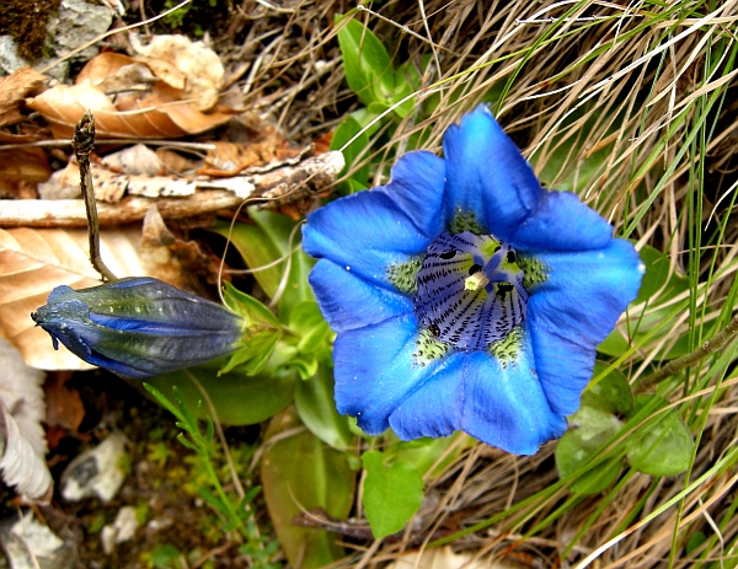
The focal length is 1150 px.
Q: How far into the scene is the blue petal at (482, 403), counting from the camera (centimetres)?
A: It's 17.2 centimetres away.
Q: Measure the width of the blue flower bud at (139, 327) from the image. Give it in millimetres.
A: About 15 millimetres.
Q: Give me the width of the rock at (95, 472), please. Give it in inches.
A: Around 0.4 inches across.
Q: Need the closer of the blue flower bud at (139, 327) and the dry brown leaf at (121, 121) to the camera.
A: The blue flower bud is closer.
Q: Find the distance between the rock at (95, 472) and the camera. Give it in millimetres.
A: Maybe 229 millimetres.
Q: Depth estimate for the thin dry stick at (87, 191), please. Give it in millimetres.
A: Close to 178 millimetres.
